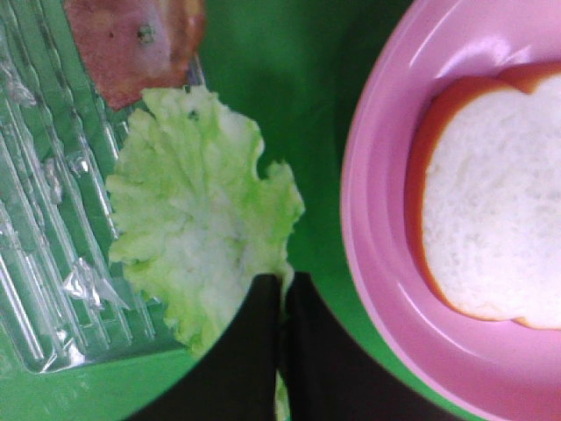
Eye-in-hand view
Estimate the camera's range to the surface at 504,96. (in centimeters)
14.6 centimeters

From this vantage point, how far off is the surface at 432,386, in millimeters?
171 millimeters

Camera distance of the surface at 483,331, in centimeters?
18.6 centimeters

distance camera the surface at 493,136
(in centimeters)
15.0 centimeters

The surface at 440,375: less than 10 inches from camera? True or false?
true

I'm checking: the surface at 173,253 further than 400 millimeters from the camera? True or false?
false

